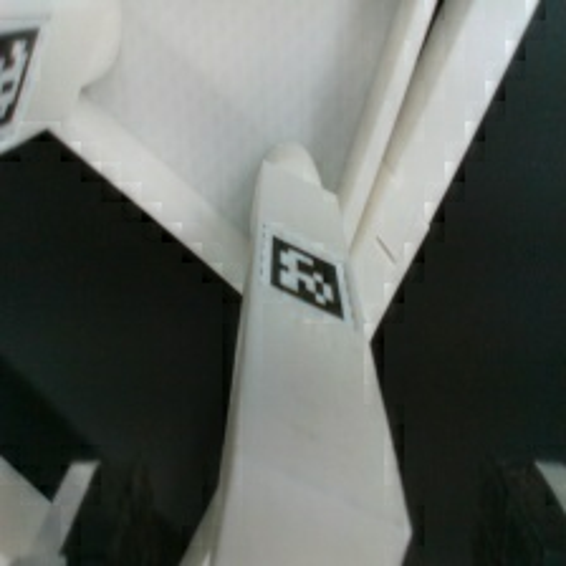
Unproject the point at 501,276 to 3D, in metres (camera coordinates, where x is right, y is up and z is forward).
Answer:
(0.109, 0.001, 0.204)

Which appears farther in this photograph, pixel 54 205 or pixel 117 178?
pixel 54 205

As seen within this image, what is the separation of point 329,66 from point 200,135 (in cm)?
6.2

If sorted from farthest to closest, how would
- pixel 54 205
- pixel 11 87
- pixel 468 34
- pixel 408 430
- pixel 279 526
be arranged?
pixel 408 430 → pixel 54 205 → pixel 468 34 → pixel 11 87 → pixel 279 526

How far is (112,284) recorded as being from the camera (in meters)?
0.20

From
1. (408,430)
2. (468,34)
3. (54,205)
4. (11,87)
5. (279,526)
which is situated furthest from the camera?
(408,430)

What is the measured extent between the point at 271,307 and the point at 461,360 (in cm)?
15.2

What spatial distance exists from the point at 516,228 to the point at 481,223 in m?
0.02

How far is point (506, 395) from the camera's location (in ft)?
0.72

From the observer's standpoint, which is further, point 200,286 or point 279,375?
point 200,286

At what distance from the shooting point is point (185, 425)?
0.22 m

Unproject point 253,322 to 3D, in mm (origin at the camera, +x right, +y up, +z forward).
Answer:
(-8, -6, 93)

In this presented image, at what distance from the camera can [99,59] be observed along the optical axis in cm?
16.6

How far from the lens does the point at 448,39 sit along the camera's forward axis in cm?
15.6

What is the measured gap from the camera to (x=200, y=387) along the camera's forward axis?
0.713ft

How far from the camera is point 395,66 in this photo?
161 millimetres

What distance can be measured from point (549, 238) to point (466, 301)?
0.04 m

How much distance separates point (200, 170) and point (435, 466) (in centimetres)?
15.9

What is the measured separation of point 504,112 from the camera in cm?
18.7

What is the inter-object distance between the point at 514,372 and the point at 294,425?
184 mm

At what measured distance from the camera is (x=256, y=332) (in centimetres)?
9.1

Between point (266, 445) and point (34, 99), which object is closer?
point (266, 445)

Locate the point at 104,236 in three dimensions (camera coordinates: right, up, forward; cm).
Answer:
(-9.0, 1.2, 19.9)
